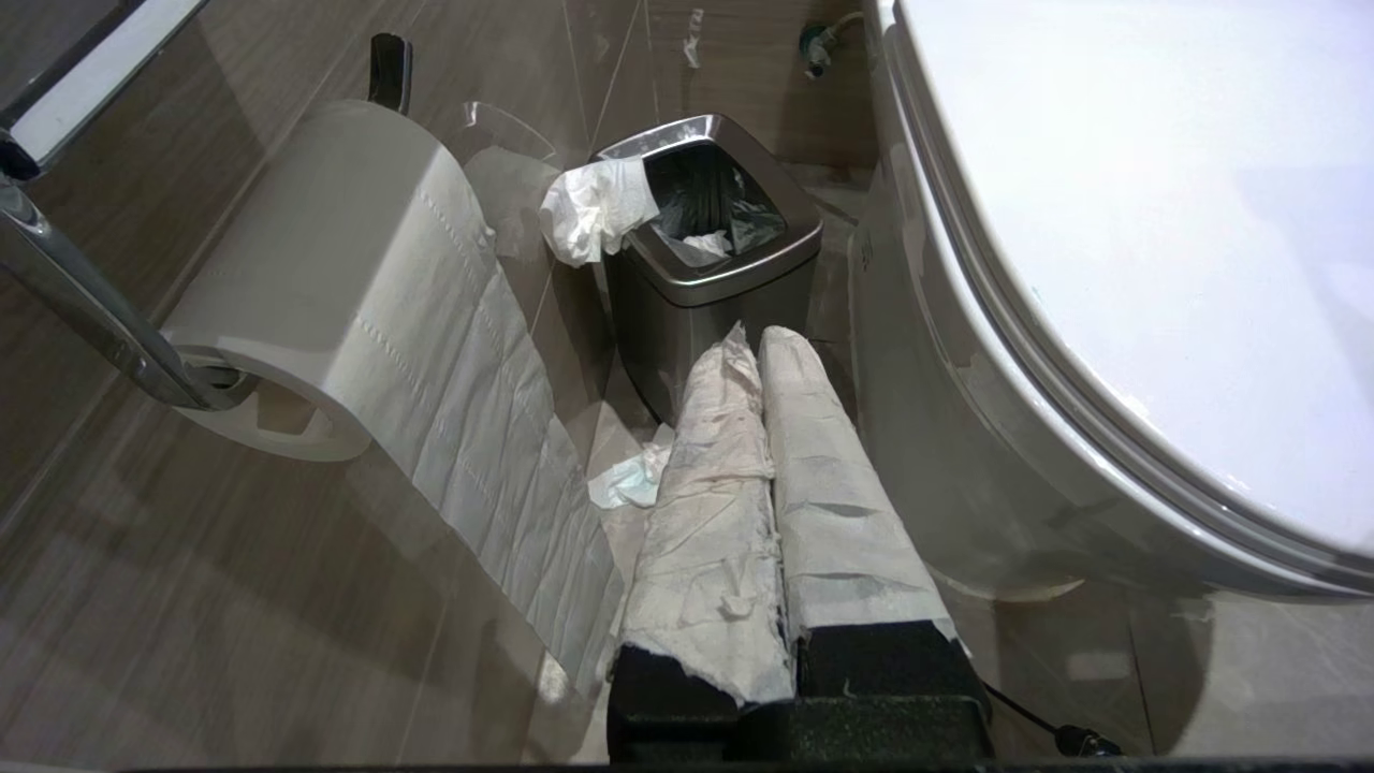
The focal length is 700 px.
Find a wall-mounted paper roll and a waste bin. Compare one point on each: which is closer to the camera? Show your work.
Wall-mounted paper roll: pixel (350, 302), depth ≈ 20.6 cm
Waste bin: pixel (684, 291), depth ≈ 65.5 cm
Compare the depths: 20.6 < 65.5
Closer to the camera: wall-mounted paper roll
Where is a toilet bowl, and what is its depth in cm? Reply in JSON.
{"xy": [1113, 256], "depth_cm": 41.1}
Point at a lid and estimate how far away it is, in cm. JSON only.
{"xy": [1146, 137], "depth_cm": 45.6}
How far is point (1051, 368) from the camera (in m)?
0.394
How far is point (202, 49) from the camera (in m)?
0.249
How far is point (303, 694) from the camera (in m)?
0.351
